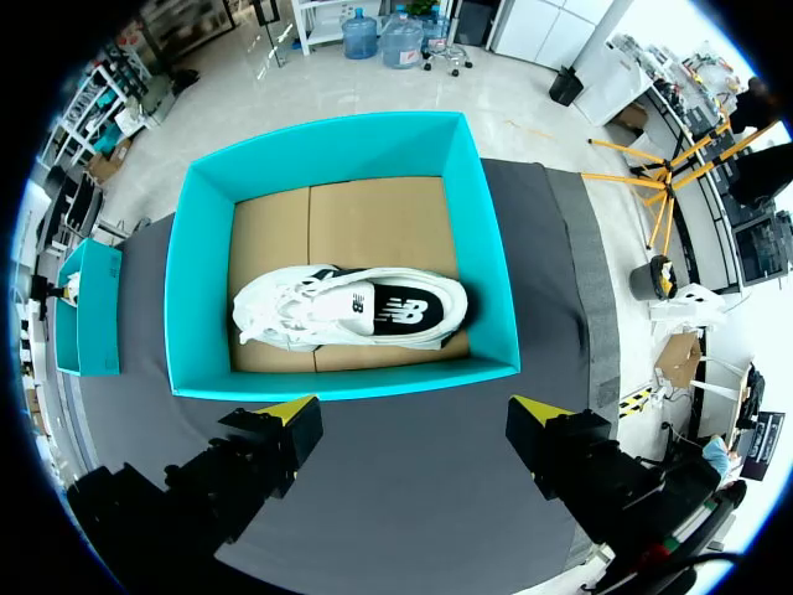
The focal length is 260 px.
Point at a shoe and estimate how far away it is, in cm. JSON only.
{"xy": [295, 309], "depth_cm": 25.5}
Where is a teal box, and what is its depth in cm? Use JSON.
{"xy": [411, 143], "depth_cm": 29.4}
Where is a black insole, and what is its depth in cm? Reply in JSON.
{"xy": [405, 310], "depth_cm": 30.2}
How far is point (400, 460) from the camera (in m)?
0.327
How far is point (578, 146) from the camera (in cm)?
137.4
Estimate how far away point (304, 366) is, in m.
0.327
